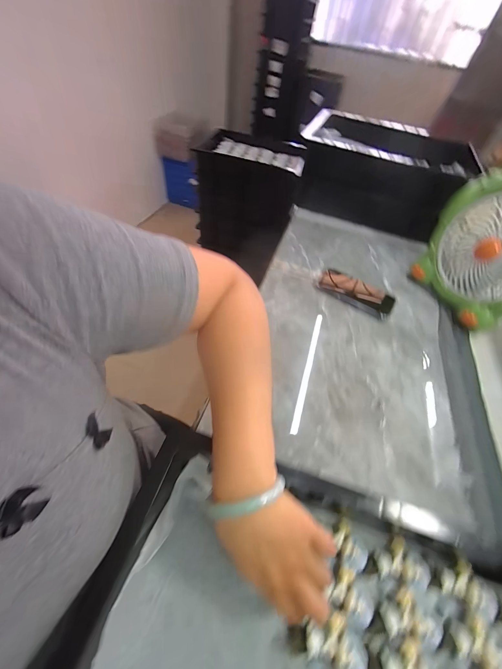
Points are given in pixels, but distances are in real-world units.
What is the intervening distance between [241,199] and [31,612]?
3.891ft

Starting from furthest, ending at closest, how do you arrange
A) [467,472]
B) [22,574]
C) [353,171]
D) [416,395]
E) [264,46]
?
[264,46] > [353,171] > [416,395] > [467,472] > [22,574]

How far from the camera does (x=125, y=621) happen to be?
0.23 m

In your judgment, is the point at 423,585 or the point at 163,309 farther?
the point at 423,585

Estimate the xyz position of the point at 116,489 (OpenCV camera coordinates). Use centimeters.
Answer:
(-10.0, 11.5, 19.1)

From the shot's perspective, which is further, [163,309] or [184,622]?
[184,622]

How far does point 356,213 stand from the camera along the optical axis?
0.73 meters

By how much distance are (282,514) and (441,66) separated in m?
2.74

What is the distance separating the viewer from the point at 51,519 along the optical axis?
0.15 metres

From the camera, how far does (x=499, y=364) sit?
1.603ft

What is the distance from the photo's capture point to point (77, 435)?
0.17m

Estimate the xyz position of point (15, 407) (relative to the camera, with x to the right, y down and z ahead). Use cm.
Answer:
(-12.5, 3.9, 13.6)

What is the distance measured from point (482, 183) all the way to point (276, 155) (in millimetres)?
899

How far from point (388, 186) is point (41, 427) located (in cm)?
79.2

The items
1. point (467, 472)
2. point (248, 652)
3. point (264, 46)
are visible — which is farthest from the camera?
point (264, 46)

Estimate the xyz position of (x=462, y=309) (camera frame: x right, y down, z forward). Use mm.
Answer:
(430, -52, 526)

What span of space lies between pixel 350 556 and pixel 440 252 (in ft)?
1.88

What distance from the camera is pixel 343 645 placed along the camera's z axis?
22.6cm

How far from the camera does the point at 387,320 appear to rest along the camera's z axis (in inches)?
20.10

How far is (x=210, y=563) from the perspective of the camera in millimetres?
269

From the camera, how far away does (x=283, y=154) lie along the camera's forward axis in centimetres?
114.7

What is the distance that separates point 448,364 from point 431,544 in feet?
1.01

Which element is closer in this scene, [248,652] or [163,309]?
[163,309]
